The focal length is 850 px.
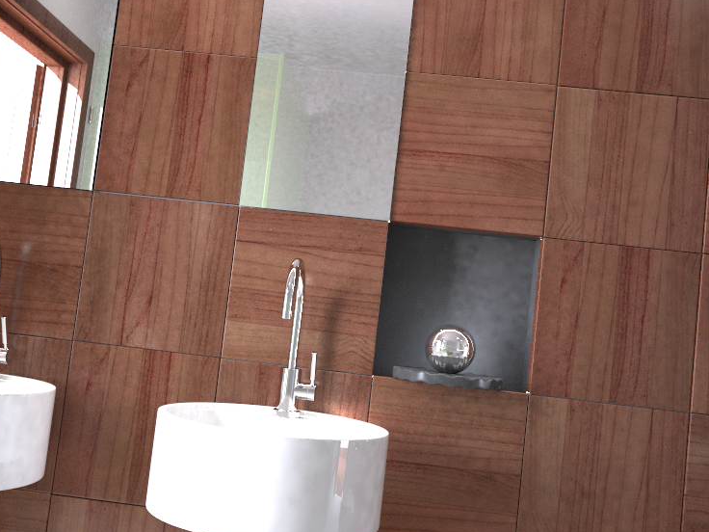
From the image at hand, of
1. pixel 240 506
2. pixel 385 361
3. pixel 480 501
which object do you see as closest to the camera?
pixel 240 506

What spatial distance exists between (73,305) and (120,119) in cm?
41

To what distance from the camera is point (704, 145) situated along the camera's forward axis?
1.75 meters

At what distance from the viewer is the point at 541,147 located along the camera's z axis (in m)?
1.76

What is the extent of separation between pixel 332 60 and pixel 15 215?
751 mm

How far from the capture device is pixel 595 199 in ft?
5.74

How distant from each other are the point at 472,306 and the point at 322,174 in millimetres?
435

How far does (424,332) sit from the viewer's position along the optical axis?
186 centimetres

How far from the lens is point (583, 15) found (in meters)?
1.78

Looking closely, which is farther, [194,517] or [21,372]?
[21,372]

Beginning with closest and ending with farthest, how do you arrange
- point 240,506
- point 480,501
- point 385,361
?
point 240,506
point 480,501
point 385,361

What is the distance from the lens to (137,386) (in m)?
1.77

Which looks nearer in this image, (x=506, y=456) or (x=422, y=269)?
(x=506, y=456)

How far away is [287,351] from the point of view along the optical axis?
5.77ft

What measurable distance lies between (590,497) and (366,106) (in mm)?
910

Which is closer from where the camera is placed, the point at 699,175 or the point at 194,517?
the point at 194,517

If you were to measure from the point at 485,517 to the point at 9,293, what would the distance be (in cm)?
109

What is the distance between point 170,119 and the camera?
181 cm

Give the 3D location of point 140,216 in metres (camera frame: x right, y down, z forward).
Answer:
(-0.45, -0.10, 1.79)

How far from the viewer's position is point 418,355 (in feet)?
6.10

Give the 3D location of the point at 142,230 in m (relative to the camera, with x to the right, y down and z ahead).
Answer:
(-0.45, -0.07, 1.79)

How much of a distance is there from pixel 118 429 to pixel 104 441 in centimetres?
4

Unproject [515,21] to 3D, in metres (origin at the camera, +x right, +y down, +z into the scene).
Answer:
(0.34, -0.51, 1.79)
